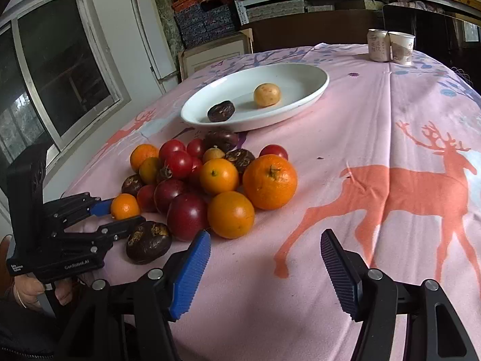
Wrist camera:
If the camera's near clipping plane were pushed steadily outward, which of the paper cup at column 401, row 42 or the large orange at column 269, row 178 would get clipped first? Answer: the large orange
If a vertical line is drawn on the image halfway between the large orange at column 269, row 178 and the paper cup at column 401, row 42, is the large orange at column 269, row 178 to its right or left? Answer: left
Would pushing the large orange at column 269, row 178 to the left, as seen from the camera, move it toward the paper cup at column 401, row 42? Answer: no
